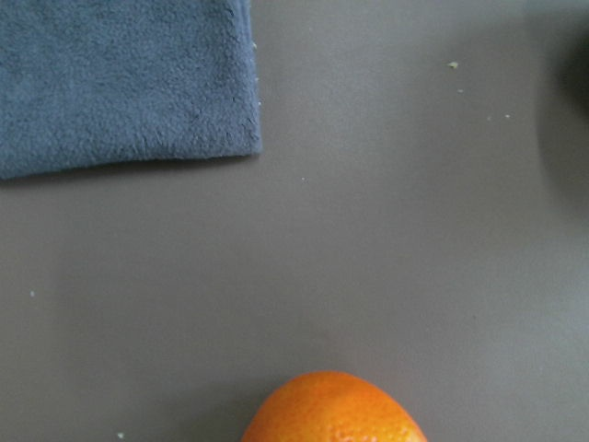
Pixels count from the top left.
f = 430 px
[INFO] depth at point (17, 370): 17.4 cm
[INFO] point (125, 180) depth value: 18.9 cm
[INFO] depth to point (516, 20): 21.4 cm
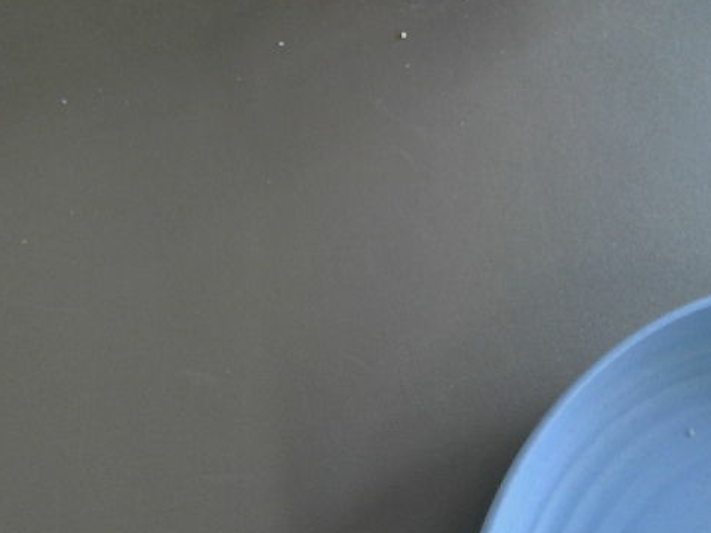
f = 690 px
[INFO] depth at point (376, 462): 19.3 cm
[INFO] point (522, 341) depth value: 20.8 cm
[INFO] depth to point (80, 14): 21.5 cm
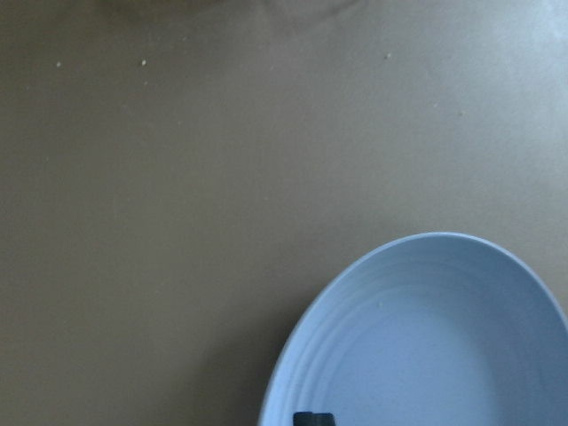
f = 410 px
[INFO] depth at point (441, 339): 26.1 cm
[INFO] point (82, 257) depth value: 23.2 cm
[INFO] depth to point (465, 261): 25.4 cm
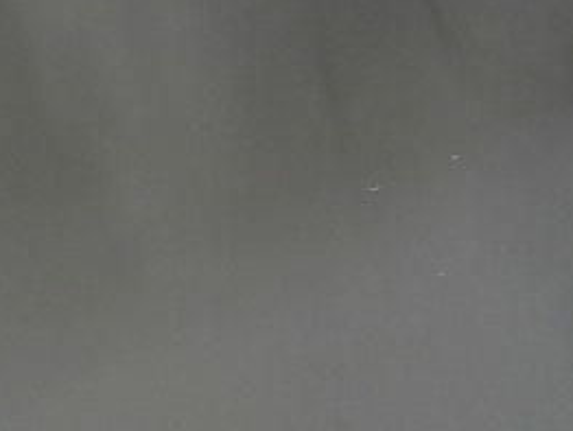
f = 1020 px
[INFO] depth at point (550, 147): 38.4 cm
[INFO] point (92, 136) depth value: 39.4 cm
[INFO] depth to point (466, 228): 37.6 cm
